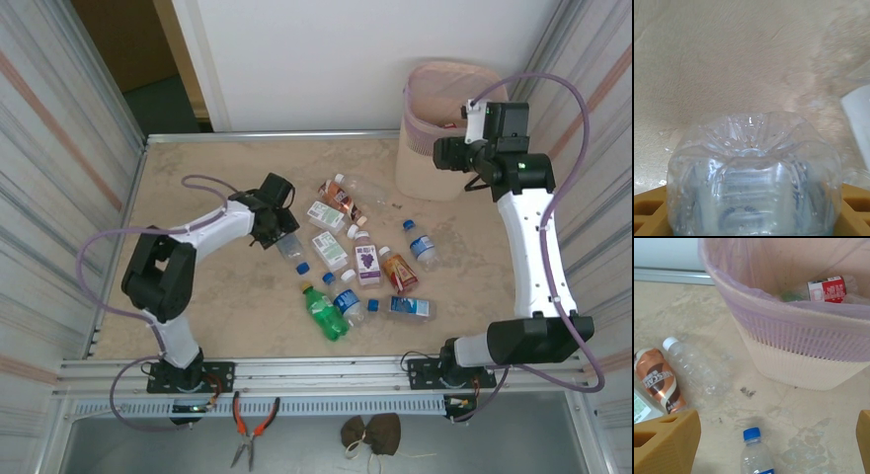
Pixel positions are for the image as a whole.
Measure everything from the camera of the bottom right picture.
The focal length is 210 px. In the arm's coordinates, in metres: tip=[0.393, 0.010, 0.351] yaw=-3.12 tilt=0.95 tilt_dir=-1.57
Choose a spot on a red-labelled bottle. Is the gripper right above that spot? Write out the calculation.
Red-labelled bottle: pixel (826, 289)
Going straight down, the gripper lands at: (773, 446)
Error right in the image ≈ 0.092 m
Error up in the image ≈ 0.253 m
Image right, in the arm's axes = (cos(yaw), sin(yaw)) = (cos(-3.12), sin(-3.12)) = (-1.000, -0.022)
Image up, in the arm's axes = (-sin(yaw), cos(yaw)) = (0.022, -1.000)
Move = error right × image right + error up × image up = 0.092 × (-1.000, -0.022) + 0.253 × (0.022, -1.000) = (-0.086, -0.255) m
New position = tip + move = (0.393, 0.010) + (-0.086, -0.255) = (0.307, -0.245) m
Distance to move = √((-0.086)² + (-0.255)²) = 0.269 m
Lined up (within 0.02 m)? 0.269 ≥ 0.02, so no
